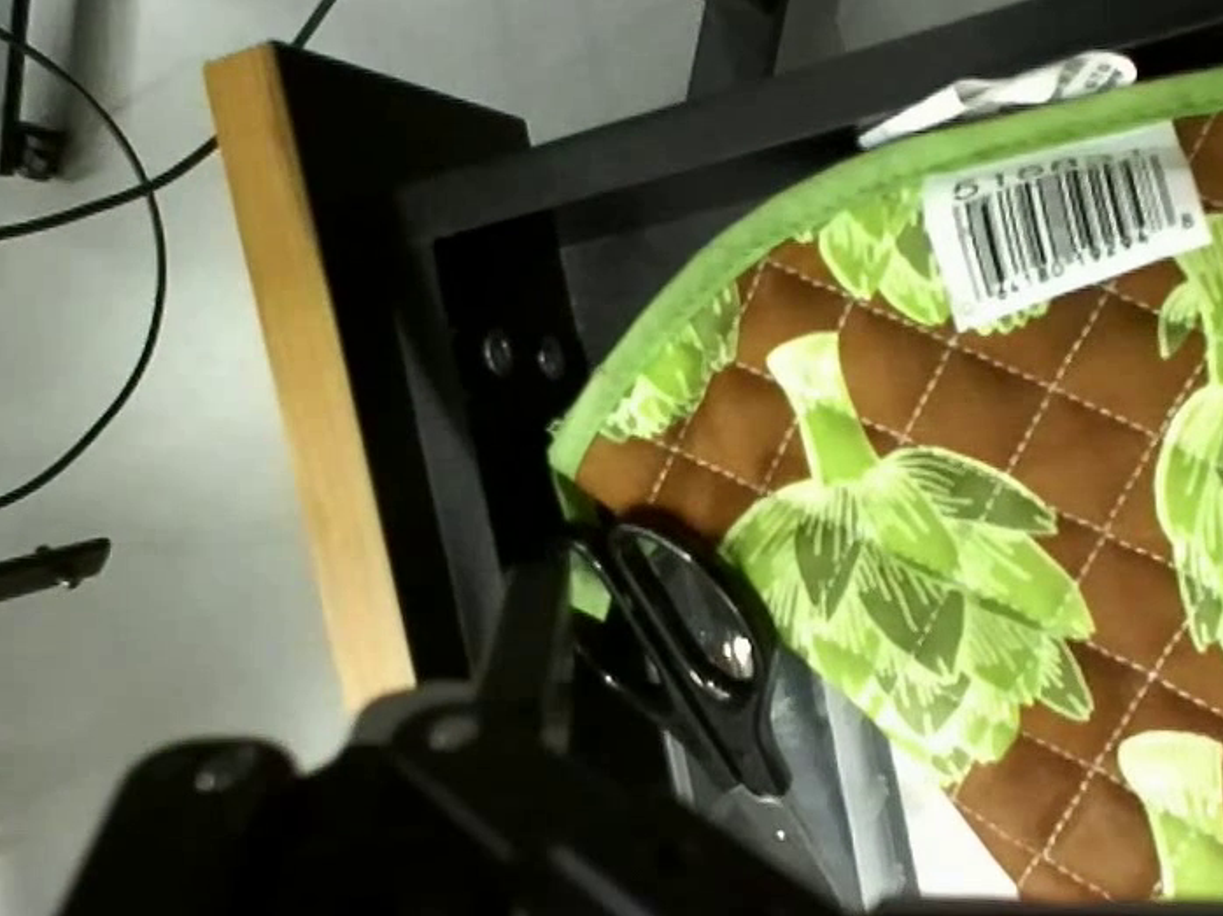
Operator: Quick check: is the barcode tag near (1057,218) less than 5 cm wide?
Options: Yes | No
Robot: Yes
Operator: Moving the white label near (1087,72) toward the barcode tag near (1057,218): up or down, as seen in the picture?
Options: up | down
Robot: down
